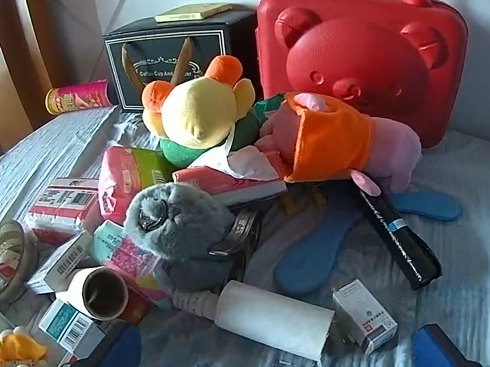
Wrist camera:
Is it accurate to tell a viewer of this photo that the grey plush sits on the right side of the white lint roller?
No

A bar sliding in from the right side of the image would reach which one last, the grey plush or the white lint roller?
The grey plush

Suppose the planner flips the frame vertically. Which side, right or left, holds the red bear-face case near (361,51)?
Right

